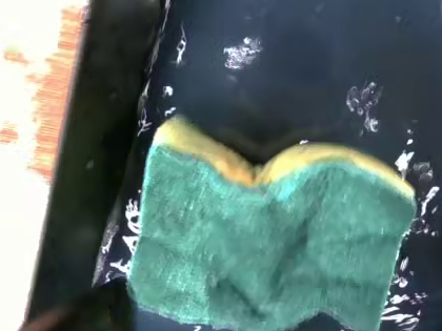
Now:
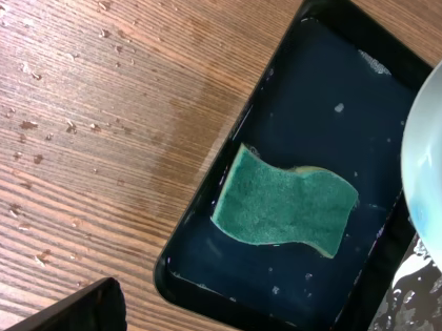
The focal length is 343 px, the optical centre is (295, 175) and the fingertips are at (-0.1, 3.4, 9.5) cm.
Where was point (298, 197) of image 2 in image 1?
[278, 233]
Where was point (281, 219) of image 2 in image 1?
[252, 281]
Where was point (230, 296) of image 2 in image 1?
out of view
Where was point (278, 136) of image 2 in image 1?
[239, 76]
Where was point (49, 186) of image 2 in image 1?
out of view
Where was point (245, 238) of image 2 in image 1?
[196, 314]
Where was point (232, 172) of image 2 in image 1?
[143, 193]
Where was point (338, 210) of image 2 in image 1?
[370, 244]
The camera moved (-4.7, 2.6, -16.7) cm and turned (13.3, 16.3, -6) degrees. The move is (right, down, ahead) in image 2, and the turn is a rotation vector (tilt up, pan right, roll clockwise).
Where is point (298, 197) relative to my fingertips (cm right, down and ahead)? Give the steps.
Match in image 1: (278, 233)
Lens distortion: small
With the camera's turn undone = (278, 233) rotated by (-13.3, -16.3, 6) degrees = (159, 319)
Shift in x = 159 - 298 = -139 px
Pixels from centre = 159 - 295 = -136 px
Depth = (focal length * move right - pixels from centre * move ahead) / shift = (343 * (-4.7) - (-136) * (-16.7)) / (-139) = (-1612.1 - 2271.2) / (-139) = -3883.3 / (-139) = 27.9 cm
Right of the camera = (x - centre x) * depth / focal length = (298 - 295) * 27.9 / 343 = 0.2 cm
Down from the camera = (y - centre y) * depth / focal length = (197 - 175) * 27.9 / 343 = 1.8 cm
From the fingertips = (right, down, depth) - fingertips = (0.2, 1.8, 27.9) - (-0.1, 3.4, 9.5) = (0.3, -1.6, 18.4) cm
Would closing now pinch that exact spot? no
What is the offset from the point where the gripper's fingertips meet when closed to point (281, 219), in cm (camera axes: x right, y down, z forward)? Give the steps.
Match in image 1: (252, 281)
Lens distortion: small
With the camera's turn undone = (252, 281) rotated by (-13.3, -16.3, 6) degrees = (116, 380)
Shift in x = 116 - 281 = -165 px
Pixels from centre = 116 - 295 = -179 px
Depth = (focal length * move right - pixels from centre * move ahead) / shift = (343 * (-4.7) - (-179) * (-16.7)) / (-165) = (-1612.1 - 2989.3) / (-165) = -4601.4 / (-165) = 27.9 cm
Right of the camera = (x - centre x) * depth / focal length = (281 - 295) * 27.9 / 343 = -1.1 cm
Down from the camera = (y - centre y) * depth / focal length = (219 - 175) * 27.9 / 343 = 3.6 cm
From the fingertips = (right, down, depth) - fingertips = (-1.1, 3.6, 27.9) - (-0.1, 3.4, 9.5) = (-1.0, 0.2, 18.4) cm
Would closing now pinch that exact spot? no
